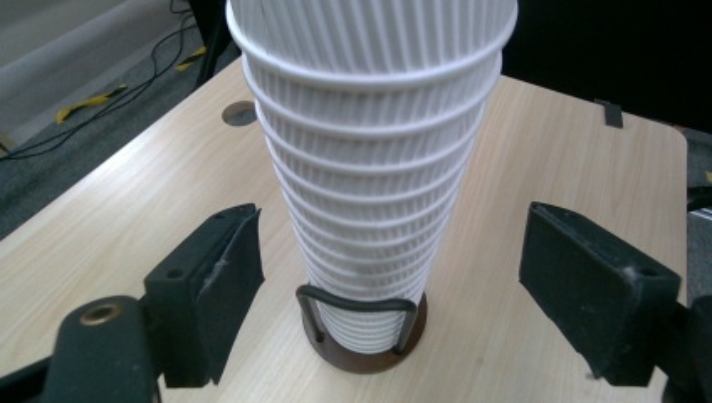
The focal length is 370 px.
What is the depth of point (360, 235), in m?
0.138
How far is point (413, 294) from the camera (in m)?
0.208
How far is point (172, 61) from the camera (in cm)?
162.4
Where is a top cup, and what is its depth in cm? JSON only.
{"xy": [365, 37], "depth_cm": 7.9}
